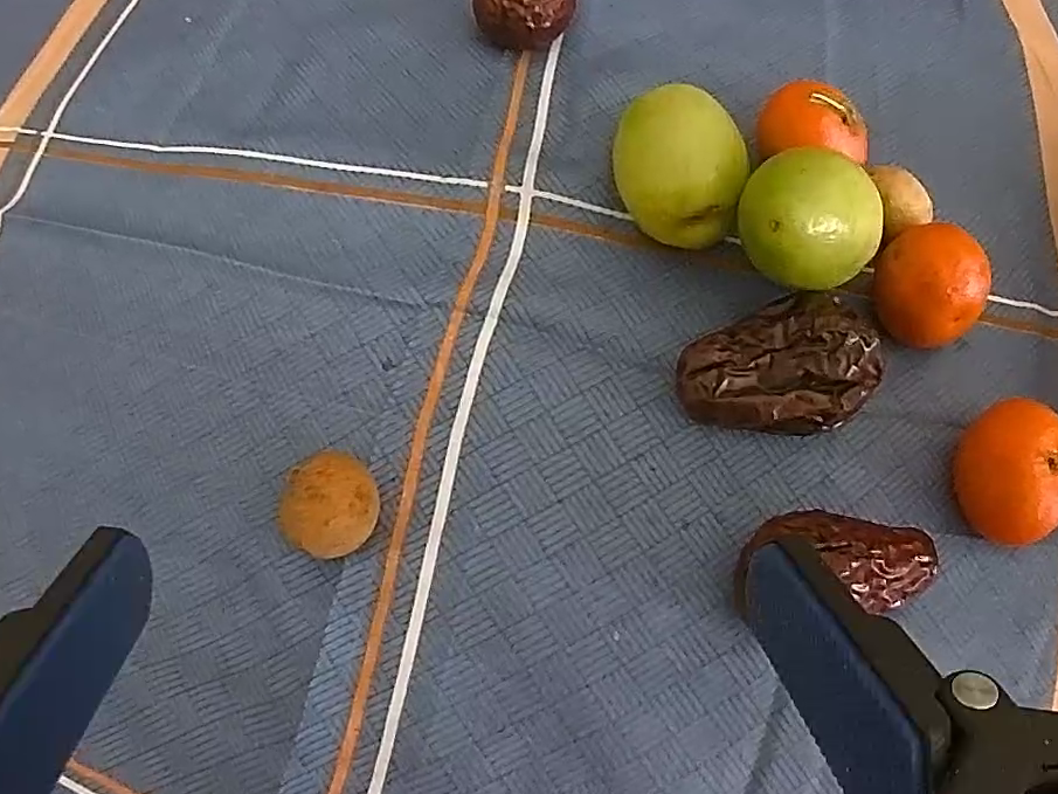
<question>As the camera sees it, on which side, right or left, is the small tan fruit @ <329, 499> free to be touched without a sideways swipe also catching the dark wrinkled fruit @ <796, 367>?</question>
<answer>left</answer>
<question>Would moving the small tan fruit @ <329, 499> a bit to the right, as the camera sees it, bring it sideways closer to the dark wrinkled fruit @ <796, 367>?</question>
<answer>yes</answer>
